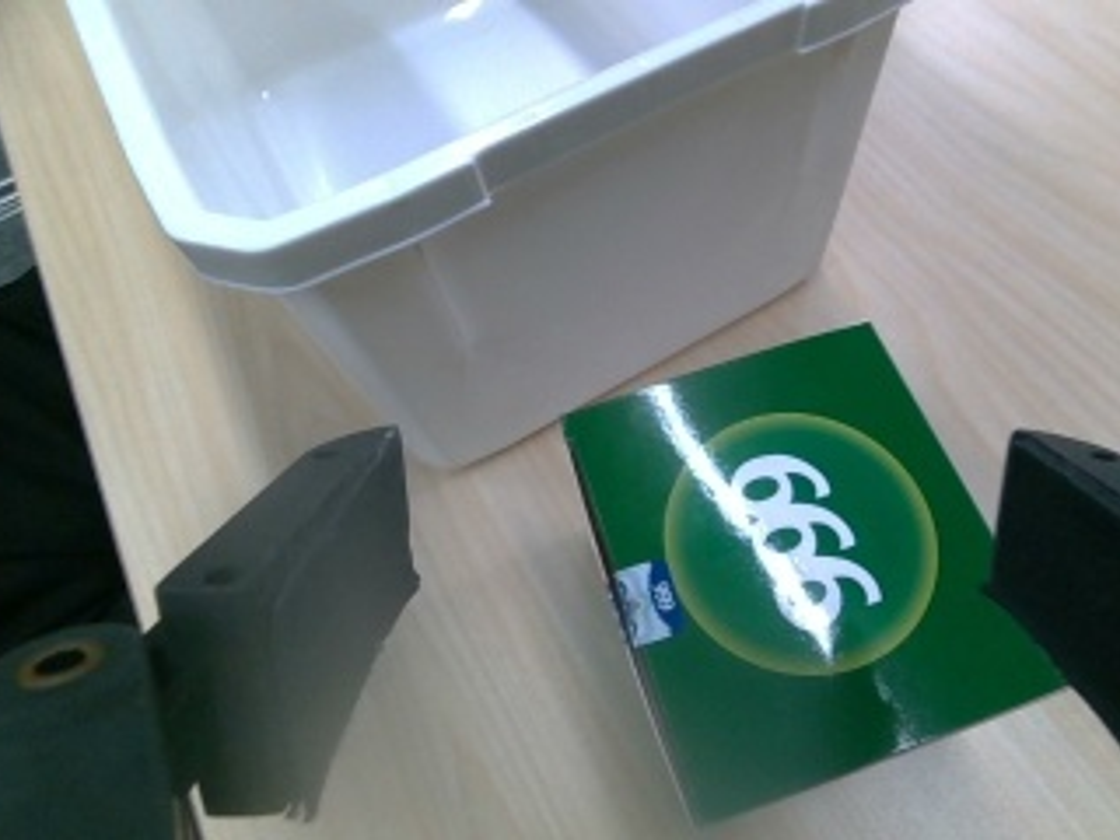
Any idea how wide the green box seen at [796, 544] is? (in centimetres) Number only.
7.4

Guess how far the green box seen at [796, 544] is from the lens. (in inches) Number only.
5.9

